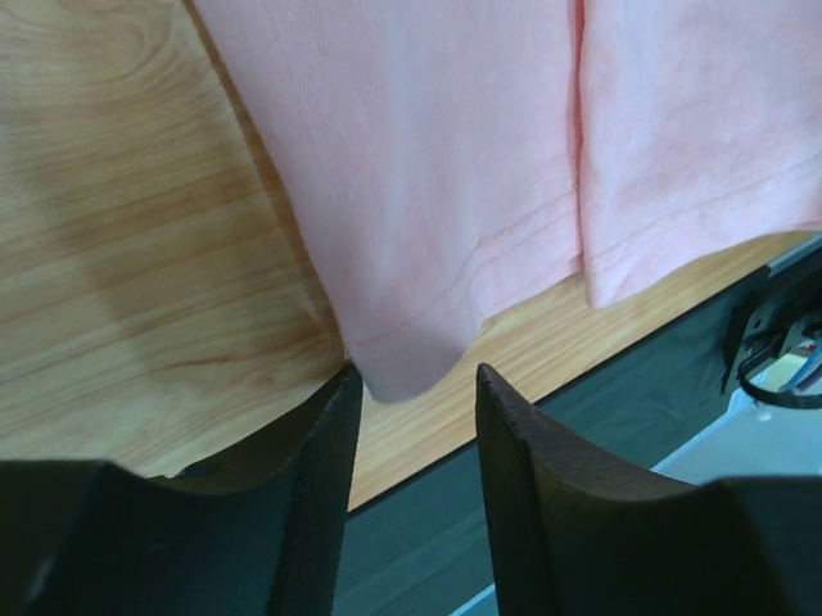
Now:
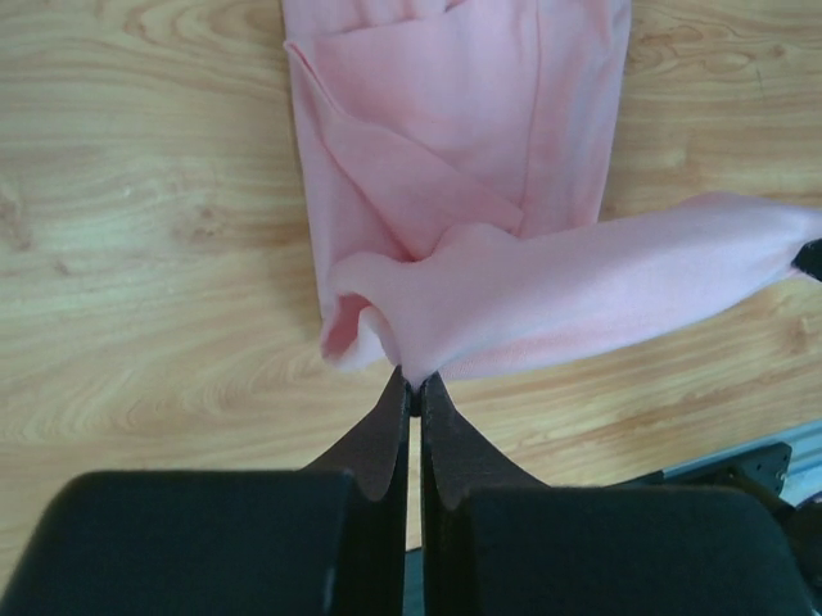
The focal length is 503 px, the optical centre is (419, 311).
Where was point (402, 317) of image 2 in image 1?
moved
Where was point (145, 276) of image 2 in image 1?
out of view
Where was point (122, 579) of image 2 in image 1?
on the gripper
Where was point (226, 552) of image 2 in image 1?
on the gripper
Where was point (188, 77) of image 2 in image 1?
out of view
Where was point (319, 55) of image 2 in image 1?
out of view
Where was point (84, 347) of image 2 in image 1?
out of view
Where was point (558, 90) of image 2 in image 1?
out of view
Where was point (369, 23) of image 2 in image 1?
out of view
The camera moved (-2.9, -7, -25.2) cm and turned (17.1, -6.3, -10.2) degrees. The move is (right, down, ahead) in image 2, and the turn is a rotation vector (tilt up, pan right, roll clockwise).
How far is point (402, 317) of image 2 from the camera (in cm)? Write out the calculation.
Match in image 1: it moved, so can't triangulate
Depth ≈ 14.7 cm
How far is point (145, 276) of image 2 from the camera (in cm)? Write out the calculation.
Match in image 1: out of view, so can't triangulate
Depth ≈ 27.3 cm
